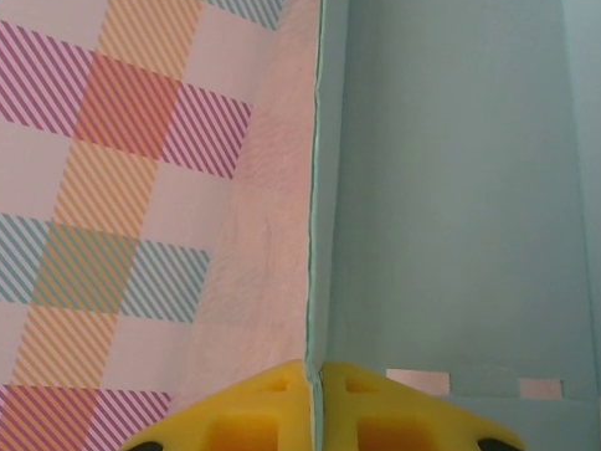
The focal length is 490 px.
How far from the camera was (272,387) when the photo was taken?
81mm

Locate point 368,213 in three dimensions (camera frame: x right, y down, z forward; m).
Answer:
(0.018, -0.003, 0.133)

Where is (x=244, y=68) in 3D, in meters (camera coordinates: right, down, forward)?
(-0.063, -0.174, 0.537)

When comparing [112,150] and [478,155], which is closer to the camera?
[478,155]

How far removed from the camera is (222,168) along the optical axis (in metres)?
0.552

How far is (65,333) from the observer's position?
0.523 metres

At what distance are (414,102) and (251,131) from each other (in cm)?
38.7

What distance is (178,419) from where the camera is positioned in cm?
7.1

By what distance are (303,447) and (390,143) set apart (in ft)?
0.320

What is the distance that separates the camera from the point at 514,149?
0.570 ft

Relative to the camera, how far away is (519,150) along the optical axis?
175 mm

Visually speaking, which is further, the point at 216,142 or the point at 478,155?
the point at 216,142

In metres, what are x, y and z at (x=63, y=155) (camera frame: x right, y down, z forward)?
(-0.234, -0.069, 0.485)

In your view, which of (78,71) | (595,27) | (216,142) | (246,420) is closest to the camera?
(246,420)

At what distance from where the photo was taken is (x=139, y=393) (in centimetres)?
57.1

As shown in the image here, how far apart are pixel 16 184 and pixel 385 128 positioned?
448mm

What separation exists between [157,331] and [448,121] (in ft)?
1.581

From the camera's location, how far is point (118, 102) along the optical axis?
0.494m

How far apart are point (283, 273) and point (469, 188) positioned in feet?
0.804

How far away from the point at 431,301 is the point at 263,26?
18.37 inches

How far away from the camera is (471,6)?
0.168 meters

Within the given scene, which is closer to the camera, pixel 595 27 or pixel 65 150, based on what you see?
pixel 595 27

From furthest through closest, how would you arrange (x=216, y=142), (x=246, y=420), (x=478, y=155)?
1. (x=216, y=142)
2. (x=478, y=155)
3. (x=246, y=420)
